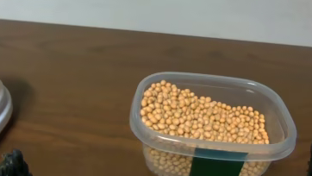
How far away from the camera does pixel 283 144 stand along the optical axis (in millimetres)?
247

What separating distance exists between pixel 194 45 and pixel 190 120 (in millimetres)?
318

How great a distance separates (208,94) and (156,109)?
8.0cm

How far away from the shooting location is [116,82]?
0.440 meters

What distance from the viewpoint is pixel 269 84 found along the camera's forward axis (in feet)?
1.547

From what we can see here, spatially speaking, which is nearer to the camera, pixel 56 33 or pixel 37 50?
pixel 37 50

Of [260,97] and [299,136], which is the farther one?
[299,136]

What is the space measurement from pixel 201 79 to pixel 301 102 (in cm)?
20.7

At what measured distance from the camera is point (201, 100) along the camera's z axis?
1.057 ft

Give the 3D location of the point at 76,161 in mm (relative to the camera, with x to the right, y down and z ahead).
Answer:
(-86, 79, 309)

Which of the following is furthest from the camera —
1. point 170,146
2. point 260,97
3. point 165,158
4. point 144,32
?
point 144,32

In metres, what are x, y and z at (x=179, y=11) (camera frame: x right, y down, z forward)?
(0.051, -0.163, 0.590)

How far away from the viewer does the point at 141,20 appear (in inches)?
23.76

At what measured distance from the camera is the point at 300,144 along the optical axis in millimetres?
354

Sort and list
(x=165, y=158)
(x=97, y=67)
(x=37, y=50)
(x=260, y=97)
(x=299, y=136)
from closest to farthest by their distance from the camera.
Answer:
(x=165, y=158), (x=260, y=97), (x=299, y=136), (x=97, y=67), (x=37, y=50)

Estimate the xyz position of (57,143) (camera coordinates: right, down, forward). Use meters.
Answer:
(-0.114, 0.064, 0.327)

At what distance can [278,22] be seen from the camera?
595mm

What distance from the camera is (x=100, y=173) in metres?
0.296

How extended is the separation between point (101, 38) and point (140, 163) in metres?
0.332

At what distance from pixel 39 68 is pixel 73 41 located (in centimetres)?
11.2

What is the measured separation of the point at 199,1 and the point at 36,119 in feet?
1.292

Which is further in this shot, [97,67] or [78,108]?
[97,67]

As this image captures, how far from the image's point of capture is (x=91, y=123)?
0.358 m
